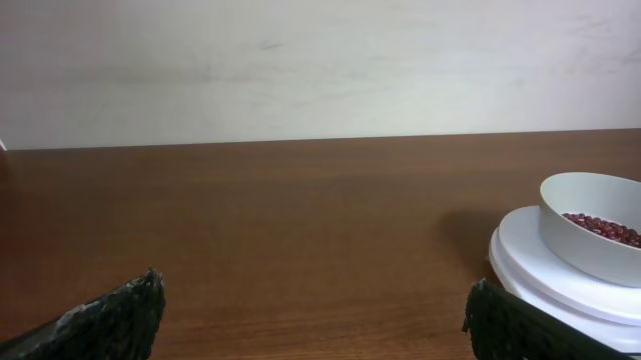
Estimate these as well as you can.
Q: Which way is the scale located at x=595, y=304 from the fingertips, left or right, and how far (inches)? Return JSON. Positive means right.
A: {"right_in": 8}
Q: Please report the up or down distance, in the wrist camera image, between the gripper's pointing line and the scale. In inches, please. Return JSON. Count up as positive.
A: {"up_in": -5}
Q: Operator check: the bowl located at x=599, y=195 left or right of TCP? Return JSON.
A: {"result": "right"}
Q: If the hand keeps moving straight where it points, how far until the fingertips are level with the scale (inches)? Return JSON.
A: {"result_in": 4}
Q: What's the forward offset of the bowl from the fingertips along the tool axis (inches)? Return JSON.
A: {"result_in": 8}
